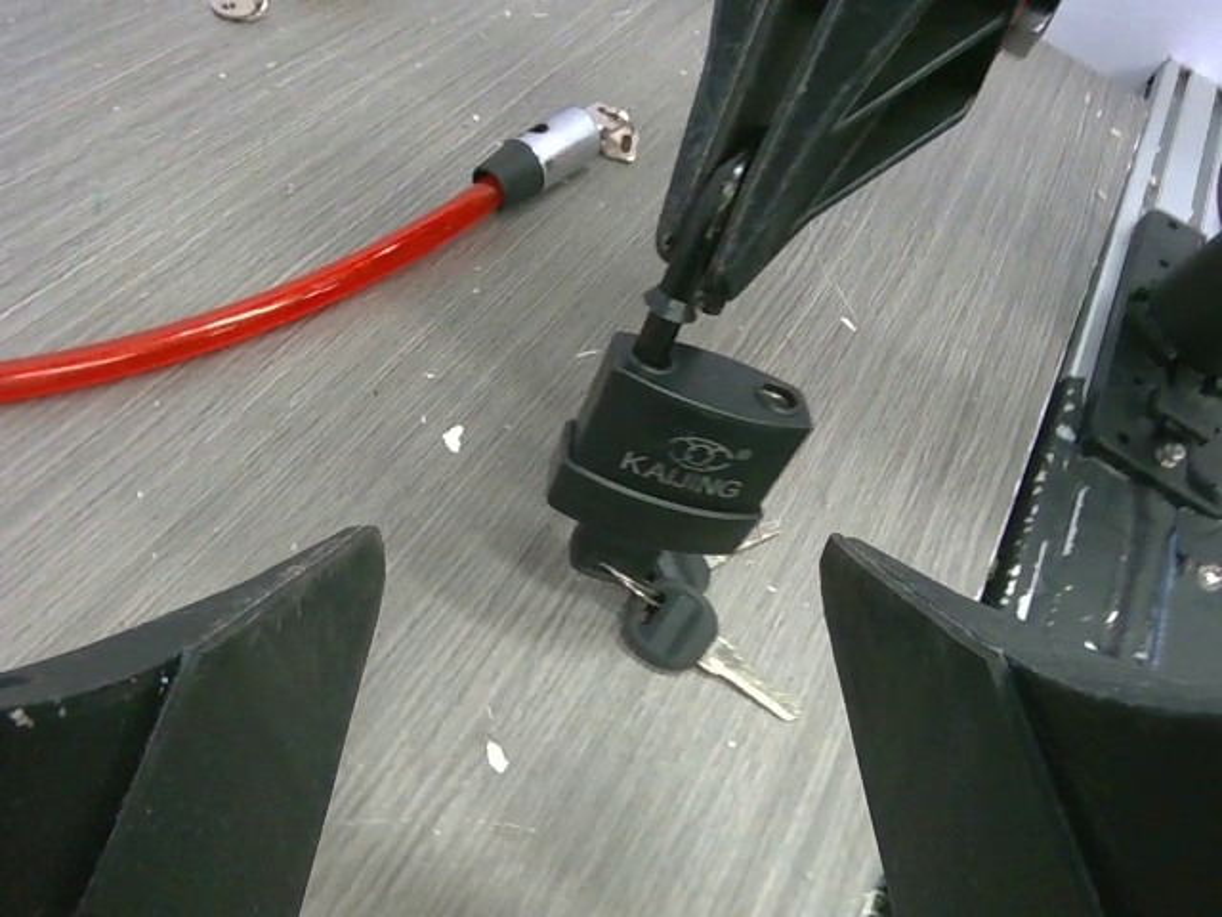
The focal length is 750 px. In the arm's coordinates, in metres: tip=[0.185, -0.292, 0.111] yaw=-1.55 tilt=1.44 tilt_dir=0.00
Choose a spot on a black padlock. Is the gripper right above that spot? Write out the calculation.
Black padlock: pixel (673, 453)
Where the gripper would land: (536, 679)
Error right in the image ≈ 0.019 m
Error up in the image ≈ 0.032 m
Image right, in the arm's axes = (cos(yaw), sin(yaw)) = (cos(-1.55), sin(-1.55)) = (0.021, -1.000)
Image up, in the arm's axes = (-sin(yaw), cos(yaw)) = (1.000, 0.021)
Move = error right × image right + error up × image up = 0.019 × (0.021, -1.000) + 0.032 × (1.000, 0.021) = (0.032, -0.018) m
Target = tip + move = (0.185, -0.292) + (0.032, -0.018) = (0.217, -0.310) m
Distance to move = √(0.032² + (-0.018)²) = 0.037 m
Lined up (within 0.02 m)? 0.037 ≥ 0.02, so no
